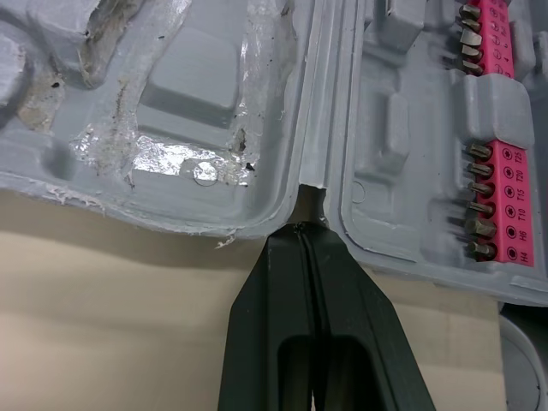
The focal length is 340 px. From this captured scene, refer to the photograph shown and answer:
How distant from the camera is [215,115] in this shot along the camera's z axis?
104 millimetres

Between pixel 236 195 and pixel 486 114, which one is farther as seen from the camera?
pixel 486 114

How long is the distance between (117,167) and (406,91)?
0.350 ft

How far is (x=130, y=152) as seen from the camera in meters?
0.10

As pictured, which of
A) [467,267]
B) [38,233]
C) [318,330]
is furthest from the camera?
[467,267]

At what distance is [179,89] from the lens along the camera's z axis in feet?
0.34

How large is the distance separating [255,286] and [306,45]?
0.259ft

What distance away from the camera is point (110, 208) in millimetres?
79

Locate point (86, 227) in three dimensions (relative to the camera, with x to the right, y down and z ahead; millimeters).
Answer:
(-51, 5, 93)

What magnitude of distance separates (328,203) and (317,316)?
0.04 m

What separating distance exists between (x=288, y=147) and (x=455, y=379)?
0.10 metres

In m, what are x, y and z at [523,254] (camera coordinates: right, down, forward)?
(0.086, 0.016, 0.112)

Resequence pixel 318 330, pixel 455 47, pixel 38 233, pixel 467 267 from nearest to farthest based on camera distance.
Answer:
pixel 318 330
pixel 38 233
pixel 467 267
pixel 455 47

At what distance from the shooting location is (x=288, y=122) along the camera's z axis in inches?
3.90

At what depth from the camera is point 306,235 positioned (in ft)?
0.28

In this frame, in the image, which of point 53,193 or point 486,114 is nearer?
point 53,193

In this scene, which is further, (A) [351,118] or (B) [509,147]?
(B) [509,147]

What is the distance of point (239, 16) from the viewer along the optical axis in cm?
11.5

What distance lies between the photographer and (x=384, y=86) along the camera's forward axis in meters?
0.12

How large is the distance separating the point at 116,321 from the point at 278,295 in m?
0.05

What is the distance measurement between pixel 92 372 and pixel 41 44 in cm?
8.9

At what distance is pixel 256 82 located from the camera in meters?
0.11

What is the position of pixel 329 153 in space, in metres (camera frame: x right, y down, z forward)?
(0.017, -0.016, 0.098)
